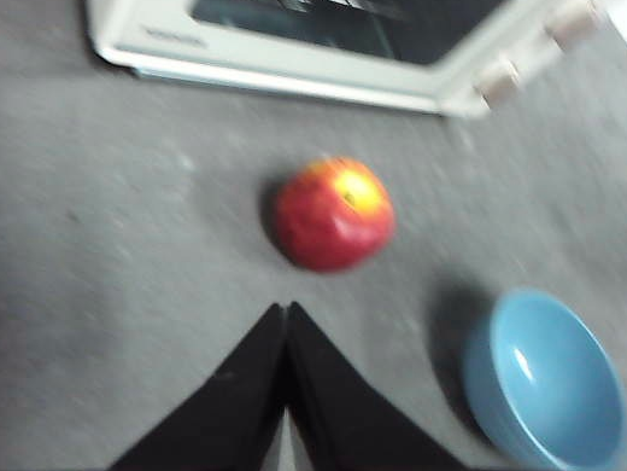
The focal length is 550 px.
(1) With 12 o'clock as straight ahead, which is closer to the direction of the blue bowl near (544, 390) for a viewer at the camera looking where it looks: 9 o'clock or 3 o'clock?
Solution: 3 o'clock
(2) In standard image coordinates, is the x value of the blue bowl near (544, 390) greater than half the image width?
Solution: Yes
